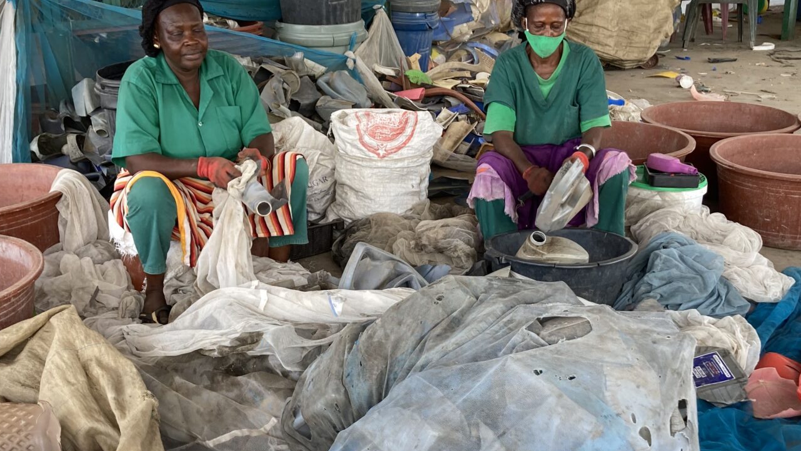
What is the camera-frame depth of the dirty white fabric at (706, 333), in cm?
287.9
